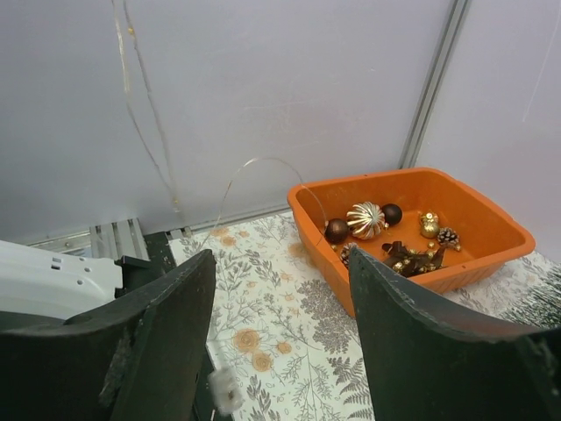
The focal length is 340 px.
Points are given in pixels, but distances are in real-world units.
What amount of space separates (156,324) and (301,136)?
722 millimetres

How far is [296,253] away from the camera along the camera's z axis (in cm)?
66.0

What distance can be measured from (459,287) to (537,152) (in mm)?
331

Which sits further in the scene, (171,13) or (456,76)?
(456,76)

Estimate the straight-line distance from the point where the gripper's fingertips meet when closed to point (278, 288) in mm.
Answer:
453

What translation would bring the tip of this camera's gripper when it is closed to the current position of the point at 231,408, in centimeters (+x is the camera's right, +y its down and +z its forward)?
(-6.3, 22.2, 27.5)

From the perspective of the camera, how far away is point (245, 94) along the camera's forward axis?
2.154ft

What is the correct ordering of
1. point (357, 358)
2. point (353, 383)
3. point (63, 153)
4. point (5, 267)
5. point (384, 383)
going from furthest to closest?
point (63, 153), point (357, 358), point (353, 383), point (5, 267), point (384, 383)

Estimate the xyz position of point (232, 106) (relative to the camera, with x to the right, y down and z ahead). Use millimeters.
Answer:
(-98, -207, 659)

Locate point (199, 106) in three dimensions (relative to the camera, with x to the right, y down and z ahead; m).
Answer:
(-0.156, -0.198, 0.631)

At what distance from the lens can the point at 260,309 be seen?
0.550 m

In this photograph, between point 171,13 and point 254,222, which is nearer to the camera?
point 171,13

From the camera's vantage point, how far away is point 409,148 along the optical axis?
946mm

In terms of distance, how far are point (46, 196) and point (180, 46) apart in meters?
0.351

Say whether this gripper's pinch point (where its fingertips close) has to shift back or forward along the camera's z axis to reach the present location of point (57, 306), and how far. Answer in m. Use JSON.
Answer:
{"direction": "forward", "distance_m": 0.190}

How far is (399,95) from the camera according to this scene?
2.729 feet

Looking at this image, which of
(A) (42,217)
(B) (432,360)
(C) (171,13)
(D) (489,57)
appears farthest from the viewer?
(D) (489,57)

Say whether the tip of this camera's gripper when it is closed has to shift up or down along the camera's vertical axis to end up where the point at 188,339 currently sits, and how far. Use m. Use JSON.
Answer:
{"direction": "down", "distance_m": 0.020}

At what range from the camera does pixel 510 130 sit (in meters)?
0.720

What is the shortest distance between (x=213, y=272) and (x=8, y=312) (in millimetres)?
309

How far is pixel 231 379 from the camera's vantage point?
1.494 ft

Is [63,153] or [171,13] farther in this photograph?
[63,153]

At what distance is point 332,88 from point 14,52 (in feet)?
1.799

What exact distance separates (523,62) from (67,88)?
82.5cm

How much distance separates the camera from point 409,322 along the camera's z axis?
7.7 cm

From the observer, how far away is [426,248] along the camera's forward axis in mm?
695

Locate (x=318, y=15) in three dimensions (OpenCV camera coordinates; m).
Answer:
(0.064, -0.369, 0.632)
